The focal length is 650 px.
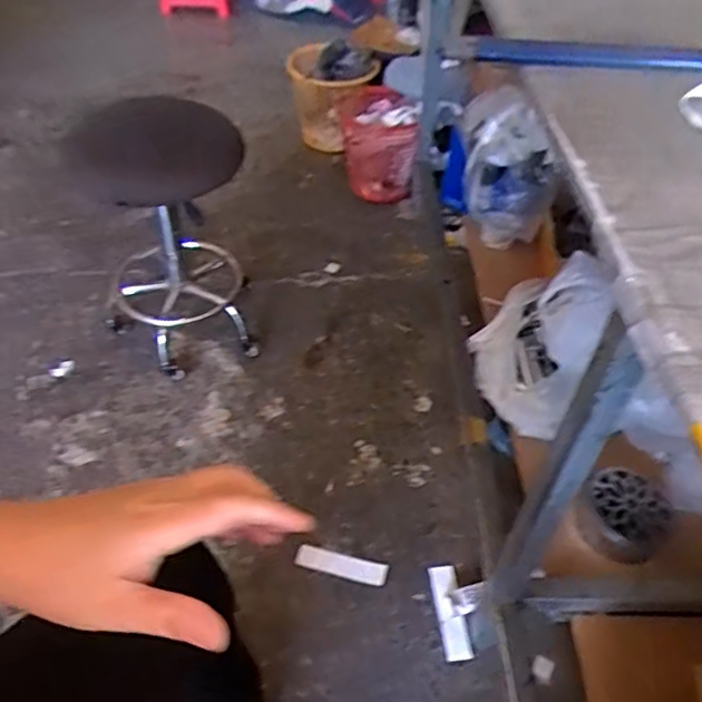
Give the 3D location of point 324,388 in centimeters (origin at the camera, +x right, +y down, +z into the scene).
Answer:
(-5.7, 8.2, 141.7)

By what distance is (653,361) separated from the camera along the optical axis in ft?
1.508

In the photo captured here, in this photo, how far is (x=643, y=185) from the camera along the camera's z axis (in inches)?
23.62

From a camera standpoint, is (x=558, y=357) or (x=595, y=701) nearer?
(x=595, y=701)

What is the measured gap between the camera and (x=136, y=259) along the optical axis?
1.469 m

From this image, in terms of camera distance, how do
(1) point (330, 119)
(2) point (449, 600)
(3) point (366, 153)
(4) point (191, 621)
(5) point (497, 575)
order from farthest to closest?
1. (1) point (330, 119)
2. (3) point (366, 153)
3. (2) point (449, 600)
4. (5) point (497, 575)
5. (4) point (191, 621)

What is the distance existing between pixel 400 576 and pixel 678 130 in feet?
2.737

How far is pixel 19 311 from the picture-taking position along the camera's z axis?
1.508 meters

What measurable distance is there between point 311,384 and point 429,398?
0.847ft

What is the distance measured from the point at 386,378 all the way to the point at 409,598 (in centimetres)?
48.6

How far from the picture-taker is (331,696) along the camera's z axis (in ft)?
3.335

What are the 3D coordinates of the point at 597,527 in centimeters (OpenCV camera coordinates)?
(39.3, 28.2, 103.4)

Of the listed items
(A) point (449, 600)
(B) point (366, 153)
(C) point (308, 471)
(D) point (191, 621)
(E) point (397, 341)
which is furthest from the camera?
(B) point (366, 153)

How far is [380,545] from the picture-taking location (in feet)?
3.909

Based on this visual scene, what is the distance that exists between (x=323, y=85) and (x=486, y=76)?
1.555 feet

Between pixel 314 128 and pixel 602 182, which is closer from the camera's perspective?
pixel 602 182

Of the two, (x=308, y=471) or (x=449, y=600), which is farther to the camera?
(x=308, y=471)

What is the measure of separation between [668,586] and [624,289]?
66.5 cm

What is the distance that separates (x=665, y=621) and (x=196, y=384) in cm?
97.2

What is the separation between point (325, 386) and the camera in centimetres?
142.4

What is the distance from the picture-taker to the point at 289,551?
1175 mm

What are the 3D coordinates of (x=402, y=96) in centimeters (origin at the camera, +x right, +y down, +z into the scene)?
(14.0, -69.0, 175.8)

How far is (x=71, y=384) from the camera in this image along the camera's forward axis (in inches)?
53.82
